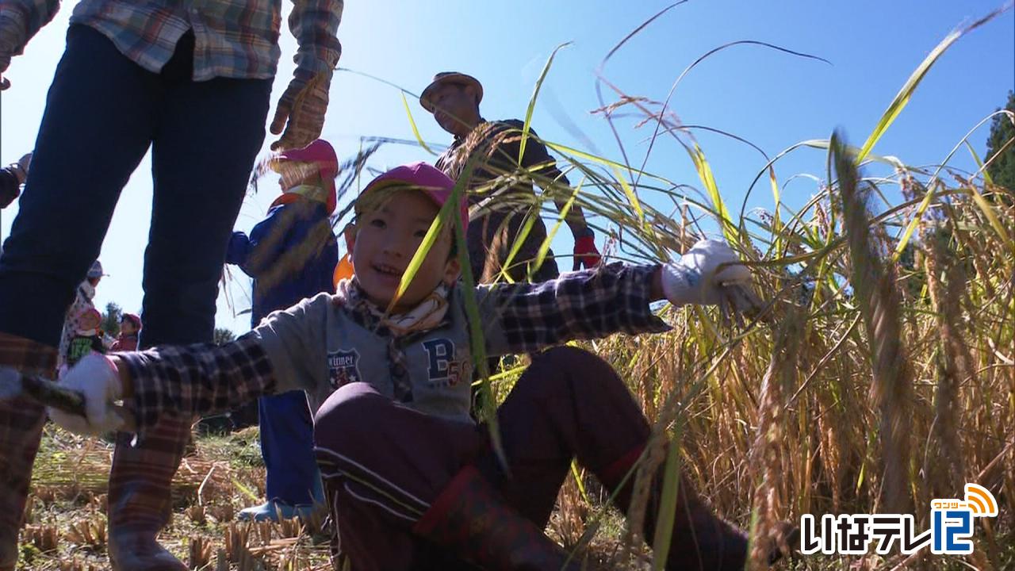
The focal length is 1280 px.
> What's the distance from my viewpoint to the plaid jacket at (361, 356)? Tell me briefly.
I'd estimate 6.6 feet.
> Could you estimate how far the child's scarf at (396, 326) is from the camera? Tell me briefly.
About 6.7 feet from the camera.
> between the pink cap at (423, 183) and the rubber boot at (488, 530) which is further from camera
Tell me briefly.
My answer is the pink cap.
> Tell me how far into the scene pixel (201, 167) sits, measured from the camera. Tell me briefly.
6.9 feet from the camera.
